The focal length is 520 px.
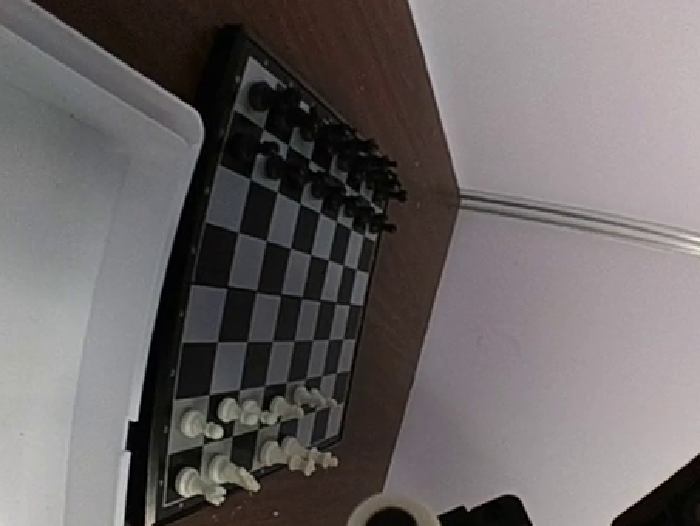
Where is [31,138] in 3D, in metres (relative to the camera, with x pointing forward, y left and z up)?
(0.177, 0.126, 0.051)

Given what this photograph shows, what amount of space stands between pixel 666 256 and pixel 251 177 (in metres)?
0.806

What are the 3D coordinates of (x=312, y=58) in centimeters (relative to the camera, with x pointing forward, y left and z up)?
(36.6, 3.0, 15.1)

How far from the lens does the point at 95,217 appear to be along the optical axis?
216 millimetres

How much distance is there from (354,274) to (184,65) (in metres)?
0.261

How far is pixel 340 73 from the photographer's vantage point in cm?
41.2

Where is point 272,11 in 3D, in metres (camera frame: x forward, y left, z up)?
(0.309, 0.052, 0.162)

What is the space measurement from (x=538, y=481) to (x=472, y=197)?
517 mm

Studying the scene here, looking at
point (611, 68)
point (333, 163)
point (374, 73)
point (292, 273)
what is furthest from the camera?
point (611, 68)

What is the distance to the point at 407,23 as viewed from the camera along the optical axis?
516 millimetres

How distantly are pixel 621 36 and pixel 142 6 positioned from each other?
19.41 inches

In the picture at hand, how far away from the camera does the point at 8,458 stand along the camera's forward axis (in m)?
0.180

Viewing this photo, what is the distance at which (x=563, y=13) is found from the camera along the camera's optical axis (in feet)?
1.599

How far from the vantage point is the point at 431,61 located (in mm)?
630

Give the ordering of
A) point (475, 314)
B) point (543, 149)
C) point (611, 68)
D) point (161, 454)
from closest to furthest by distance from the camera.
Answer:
1. point (161, 454)
2. point (611, 68)
3. point (543, 149)
4. point (475, 314)

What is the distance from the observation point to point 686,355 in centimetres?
73.6

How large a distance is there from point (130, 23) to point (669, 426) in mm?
872

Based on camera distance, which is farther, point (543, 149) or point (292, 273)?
point (543, 149)

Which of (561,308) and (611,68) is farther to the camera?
(561,308)

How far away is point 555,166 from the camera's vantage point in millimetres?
763

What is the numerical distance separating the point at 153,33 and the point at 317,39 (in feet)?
0.541

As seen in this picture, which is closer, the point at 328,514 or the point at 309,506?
the point at 309,506

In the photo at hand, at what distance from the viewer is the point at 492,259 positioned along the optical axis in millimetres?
905
